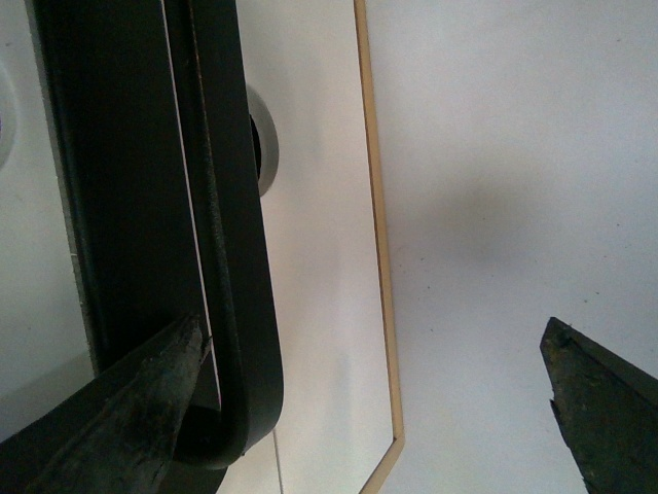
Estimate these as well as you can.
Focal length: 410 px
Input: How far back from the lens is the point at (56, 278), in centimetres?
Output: Relative to the camera, the point at (56, 278) sits at a depth of 8.0 centimetres.
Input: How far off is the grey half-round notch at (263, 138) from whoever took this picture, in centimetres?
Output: The distance from the camera to the grey half-round notch at (263, 138) is 13.7 centimetres.
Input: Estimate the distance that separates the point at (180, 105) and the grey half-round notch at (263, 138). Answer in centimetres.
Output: The estimated distance from the grey half-round notch at (263, 138) to the point at (180, 105) is 6.0 centimetres.
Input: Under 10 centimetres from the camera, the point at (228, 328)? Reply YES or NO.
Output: YES
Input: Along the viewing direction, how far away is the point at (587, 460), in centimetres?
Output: The distance between the lens and the point at (587, 460) is 8.5 centimetres.
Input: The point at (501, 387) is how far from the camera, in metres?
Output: The point at (501, 387) is at a depth of 0.214 metres.
